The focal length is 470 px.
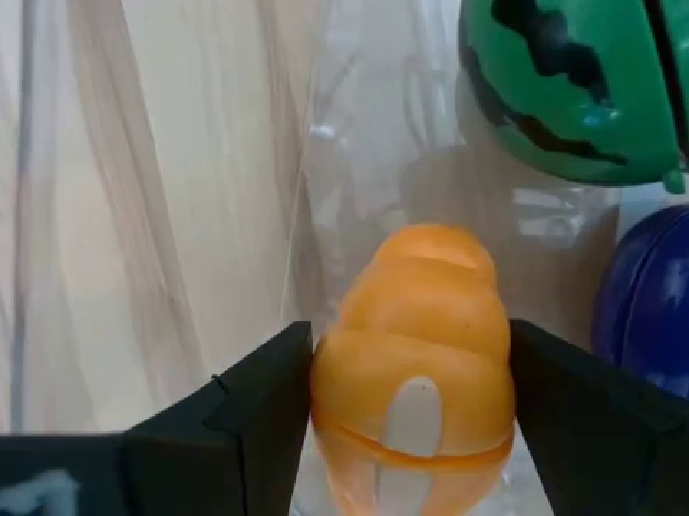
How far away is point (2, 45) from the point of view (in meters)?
0.15

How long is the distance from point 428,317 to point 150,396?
11.5cm

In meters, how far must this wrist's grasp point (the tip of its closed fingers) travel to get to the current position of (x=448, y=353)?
0.02

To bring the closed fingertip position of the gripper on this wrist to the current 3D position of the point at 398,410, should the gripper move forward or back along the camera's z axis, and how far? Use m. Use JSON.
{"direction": "back", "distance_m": 0.026}

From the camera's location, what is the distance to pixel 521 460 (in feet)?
0.44

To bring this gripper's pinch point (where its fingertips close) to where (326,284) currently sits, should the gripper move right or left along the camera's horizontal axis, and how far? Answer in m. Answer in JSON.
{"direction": "left", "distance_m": 0.020}

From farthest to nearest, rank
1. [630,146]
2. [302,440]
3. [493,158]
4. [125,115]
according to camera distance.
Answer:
[125,115], [493,158], [302,440], [630,146]

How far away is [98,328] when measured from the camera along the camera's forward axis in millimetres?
160

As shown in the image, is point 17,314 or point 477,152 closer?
point 477,152

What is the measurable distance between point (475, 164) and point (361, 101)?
0.04 m

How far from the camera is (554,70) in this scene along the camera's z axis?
0.224 feet

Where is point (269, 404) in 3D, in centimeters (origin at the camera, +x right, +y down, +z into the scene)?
(-1.1, 2.2, 7.0)

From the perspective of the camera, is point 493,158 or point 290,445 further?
point 493,158

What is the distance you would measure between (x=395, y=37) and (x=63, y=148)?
0.363 ft

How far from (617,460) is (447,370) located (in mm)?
30

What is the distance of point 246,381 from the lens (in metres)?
0.07

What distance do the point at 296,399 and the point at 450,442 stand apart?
0.03 m

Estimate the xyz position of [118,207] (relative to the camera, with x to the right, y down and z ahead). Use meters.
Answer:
(-0.072, -0.016, 0.151)

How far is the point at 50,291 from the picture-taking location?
162 mm

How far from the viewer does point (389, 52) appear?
0.13m

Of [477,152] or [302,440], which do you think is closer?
[302,440]

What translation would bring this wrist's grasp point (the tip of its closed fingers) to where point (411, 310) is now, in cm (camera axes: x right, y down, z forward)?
(-0.2, -0.9, -2.1)

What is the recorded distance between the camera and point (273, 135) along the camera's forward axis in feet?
0.45

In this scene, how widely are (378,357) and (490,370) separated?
0.84 inches

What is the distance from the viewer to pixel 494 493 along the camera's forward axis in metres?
0.14

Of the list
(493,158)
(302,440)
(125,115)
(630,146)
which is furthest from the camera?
(125,115)

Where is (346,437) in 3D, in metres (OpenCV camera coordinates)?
(0.000, 0.033, 0.086)
